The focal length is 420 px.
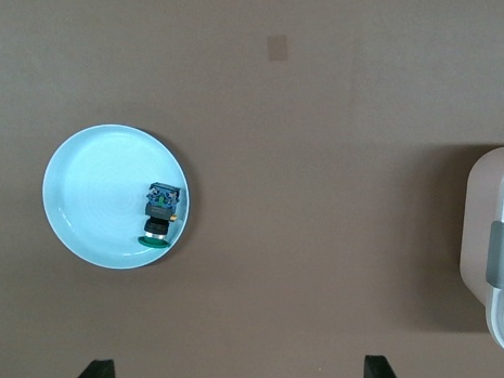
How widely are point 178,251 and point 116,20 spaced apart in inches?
11.74

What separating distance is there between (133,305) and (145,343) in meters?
0.059

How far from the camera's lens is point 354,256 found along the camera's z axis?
0.547m

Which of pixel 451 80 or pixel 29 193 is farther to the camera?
pixel 29 193

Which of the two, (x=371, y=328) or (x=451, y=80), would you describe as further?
(x=371, y=328)

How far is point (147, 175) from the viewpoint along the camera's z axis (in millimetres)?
545

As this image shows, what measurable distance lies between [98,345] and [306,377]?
11.54 inches

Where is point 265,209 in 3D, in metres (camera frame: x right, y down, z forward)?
(0.017, 0.027, 0.544)

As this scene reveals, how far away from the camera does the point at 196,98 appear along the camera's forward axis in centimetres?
53.0

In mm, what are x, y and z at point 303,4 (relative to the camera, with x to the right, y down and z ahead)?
(63, -221, 507)

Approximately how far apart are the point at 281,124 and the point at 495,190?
253 millimetres

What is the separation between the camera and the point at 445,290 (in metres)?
0.546

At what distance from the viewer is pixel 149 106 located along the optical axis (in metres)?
0.534

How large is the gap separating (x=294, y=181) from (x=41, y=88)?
0.338 metres

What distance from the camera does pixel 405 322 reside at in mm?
555

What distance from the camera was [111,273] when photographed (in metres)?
0.568

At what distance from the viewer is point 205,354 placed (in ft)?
1.895

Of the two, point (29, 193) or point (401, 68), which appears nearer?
point (401, 68)

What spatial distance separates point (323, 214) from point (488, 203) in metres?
0.194

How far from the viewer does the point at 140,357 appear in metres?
0.584

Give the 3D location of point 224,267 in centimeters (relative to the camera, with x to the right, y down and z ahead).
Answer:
(-3.7, 10.6, 55.9)
